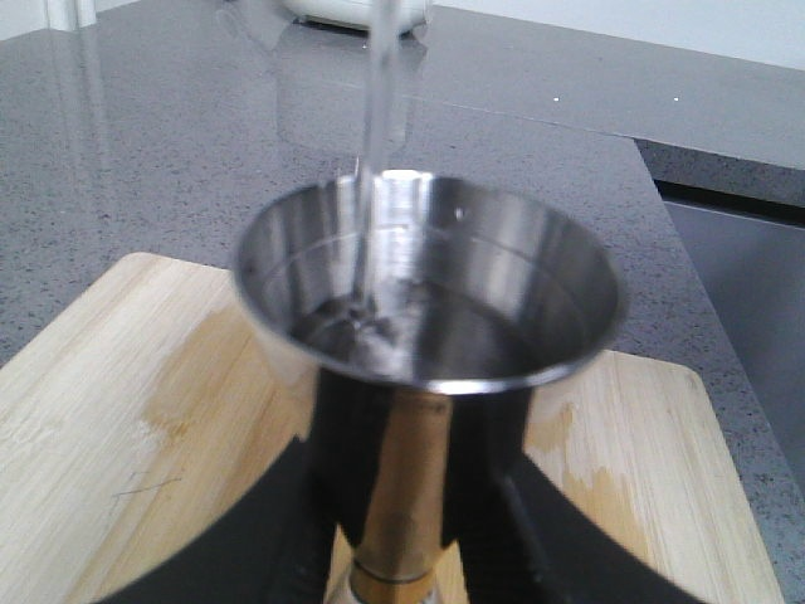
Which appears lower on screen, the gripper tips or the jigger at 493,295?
the gripper tips
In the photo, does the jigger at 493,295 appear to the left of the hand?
no
